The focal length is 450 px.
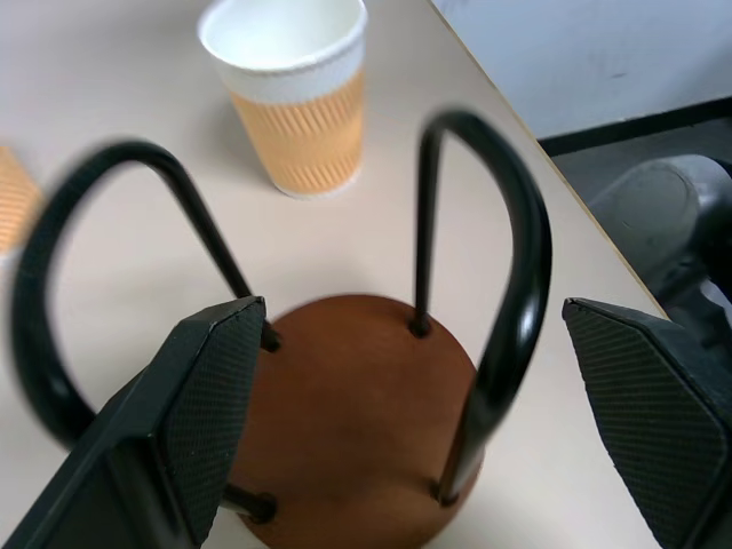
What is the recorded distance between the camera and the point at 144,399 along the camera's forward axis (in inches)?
2.45

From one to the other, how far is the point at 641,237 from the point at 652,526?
0.370m

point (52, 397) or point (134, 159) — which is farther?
point (134, 159)

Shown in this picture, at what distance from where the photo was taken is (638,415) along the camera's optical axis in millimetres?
76

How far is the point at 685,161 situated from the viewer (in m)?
0.357

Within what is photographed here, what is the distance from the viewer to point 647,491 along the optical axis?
0.073 meters

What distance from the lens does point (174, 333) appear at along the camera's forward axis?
0.248ft

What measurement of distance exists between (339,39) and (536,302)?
199 millimetres

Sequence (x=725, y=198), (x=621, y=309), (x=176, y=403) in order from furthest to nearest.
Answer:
(x=725, y=198) → (x=621, y=309) → (x=176, y=403)

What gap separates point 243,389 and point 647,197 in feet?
1.296

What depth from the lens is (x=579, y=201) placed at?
24.0 cm

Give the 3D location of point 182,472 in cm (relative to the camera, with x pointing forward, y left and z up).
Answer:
(6.4, 2.6, -2.8)

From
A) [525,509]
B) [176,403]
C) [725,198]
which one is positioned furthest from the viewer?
[725,198]

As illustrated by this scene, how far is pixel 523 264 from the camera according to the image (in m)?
0.075

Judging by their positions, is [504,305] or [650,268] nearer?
[504,305]

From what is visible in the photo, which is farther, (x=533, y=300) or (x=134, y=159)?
(x=134, y=159)

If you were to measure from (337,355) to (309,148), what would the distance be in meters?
0.102

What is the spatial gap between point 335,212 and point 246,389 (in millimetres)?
170

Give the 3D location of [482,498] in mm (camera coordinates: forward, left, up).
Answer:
(165, -43, -81)

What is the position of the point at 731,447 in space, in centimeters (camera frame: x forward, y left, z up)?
(5.8, -4.8, -2.2)

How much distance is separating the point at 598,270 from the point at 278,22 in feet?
0.657

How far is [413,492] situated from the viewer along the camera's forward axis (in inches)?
6.34

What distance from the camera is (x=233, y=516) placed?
16.4 cm
